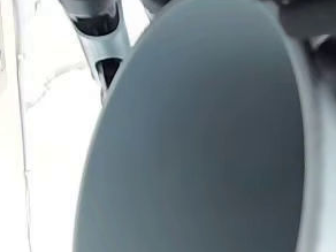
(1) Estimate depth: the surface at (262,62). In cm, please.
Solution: About 11.5 centimeters
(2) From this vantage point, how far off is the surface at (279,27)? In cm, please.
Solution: About 6.7 centimeters
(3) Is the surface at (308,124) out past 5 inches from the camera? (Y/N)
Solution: N
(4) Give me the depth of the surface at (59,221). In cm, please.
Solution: About 84.6 centimeters
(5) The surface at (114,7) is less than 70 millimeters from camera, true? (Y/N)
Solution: N
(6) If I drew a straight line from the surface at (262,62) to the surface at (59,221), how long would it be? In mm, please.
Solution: About 807 millimeters
